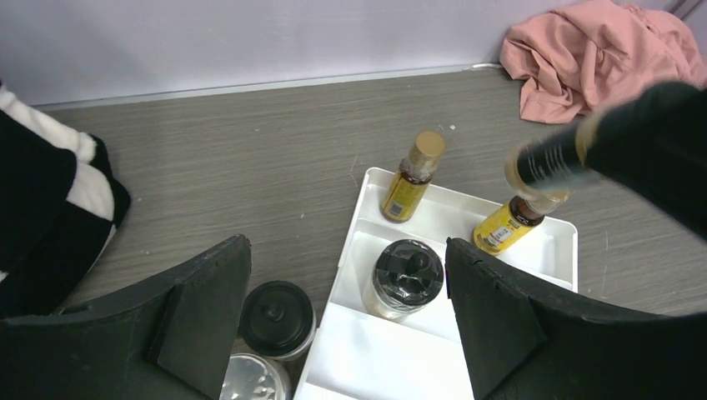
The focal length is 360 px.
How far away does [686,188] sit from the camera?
0.441 feet

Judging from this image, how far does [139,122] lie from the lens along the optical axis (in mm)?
493

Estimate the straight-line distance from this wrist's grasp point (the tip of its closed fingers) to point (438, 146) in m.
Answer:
0.21

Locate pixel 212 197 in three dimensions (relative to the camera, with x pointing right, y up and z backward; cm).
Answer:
(-17.9, 0.6, -45.6)

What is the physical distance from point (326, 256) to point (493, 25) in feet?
1.44

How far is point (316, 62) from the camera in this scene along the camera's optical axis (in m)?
0.55

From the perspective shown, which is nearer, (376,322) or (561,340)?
(561,340)

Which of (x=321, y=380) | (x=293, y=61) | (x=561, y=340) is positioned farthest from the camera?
(x=293, y=61)

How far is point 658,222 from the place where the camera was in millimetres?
501

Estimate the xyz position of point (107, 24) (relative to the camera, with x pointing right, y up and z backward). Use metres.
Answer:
(-0.296, 0.214, -0.430)

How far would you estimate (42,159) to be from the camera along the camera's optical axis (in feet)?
1.02

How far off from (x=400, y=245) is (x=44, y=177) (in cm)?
31.6

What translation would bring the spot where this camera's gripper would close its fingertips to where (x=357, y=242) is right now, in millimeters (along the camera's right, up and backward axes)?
(8, -32, -296)

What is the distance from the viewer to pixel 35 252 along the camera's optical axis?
11.64 inches

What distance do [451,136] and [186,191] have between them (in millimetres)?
374

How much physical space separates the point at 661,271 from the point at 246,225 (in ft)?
1.78

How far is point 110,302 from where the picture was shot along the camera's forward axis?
80 mm

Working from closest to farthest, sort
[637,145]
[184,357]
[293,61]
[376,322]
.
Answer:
[184,357] → [637,145] → [376,322] → [293,61]

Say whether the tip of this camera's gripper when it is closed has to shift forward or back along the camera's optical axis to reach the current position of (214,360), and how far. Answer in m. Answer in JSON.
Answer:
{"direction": "back", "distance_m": 0.038}

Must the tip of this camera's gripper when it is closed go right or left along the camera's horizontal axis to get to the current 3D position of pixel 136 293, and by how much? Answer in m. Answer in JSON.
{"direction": "left", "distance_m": 0.050}

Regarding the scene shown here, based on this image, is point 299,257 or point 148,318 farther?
point 299,257

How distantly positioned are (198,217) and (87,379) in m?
0.41

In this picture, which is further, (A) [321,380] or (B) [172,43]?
(B) [172,43]

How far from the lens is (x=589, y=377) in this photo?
0.199 ft

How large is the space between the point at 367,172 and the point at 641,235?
391mm

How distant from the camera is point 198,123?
500mm

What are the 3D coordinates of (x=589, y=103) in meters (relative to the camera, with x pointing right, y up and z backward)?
(0.353, 0.147, -0.533)
